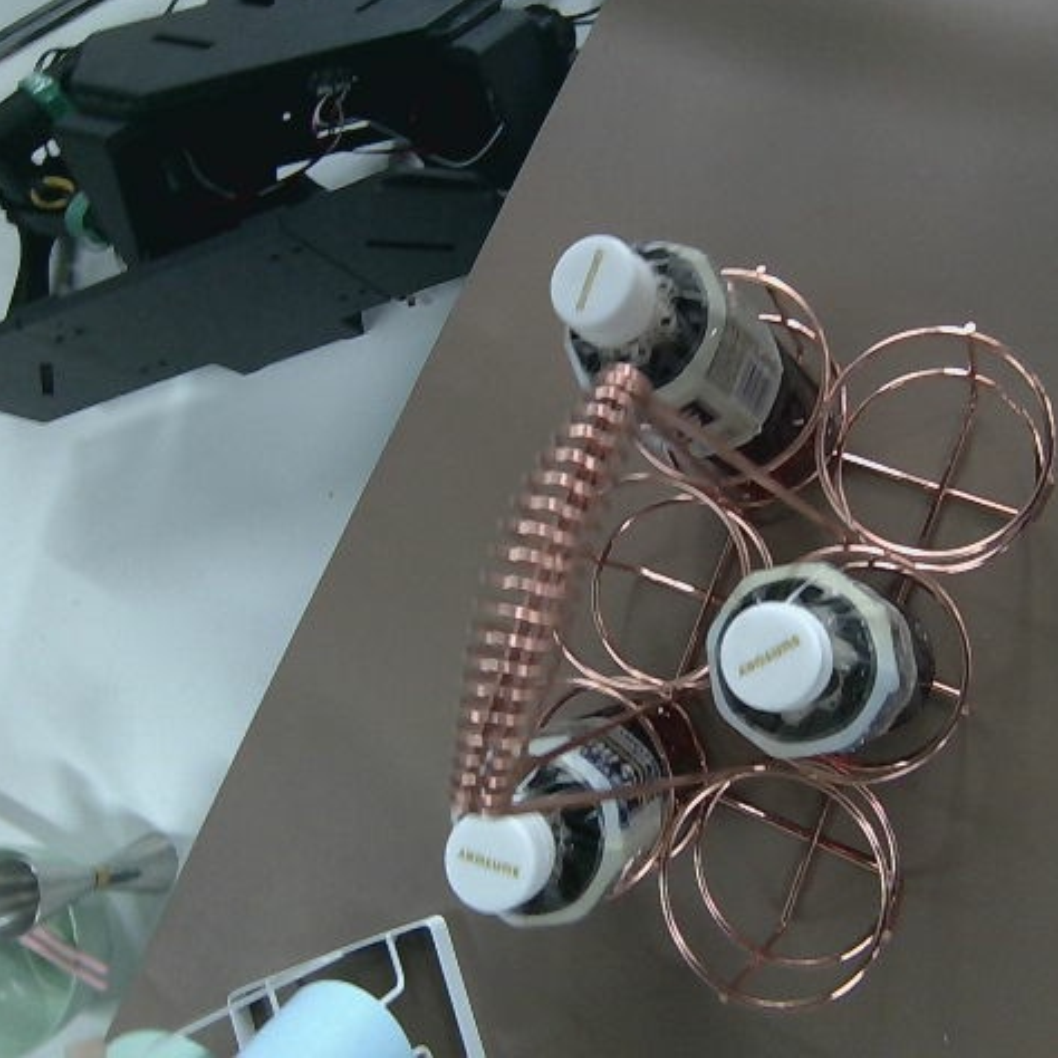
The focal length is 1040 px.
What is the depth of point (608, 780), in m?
0.406
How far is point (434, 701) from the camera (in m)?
0.562
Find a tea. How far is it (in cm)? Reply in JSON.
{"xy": [802, 659], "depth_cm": 30.2}
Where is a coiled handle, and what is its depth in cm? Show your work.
Pixel: (541, 599)
Edges: (456, 815), (607, 372)
Size in the image = sqrt((607 - 456)^2 + (815 - 372)^2) = 468 px
Actual size ≈ 15.7 cm
Distance from the camera = focal length * actual size / size in the image = 1040 * 15.7 / 468 = 34.9 cm
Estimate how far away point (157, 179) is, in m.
0.600
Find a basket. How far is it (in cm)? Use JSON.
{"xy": [934, 498], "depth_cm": 49.7}
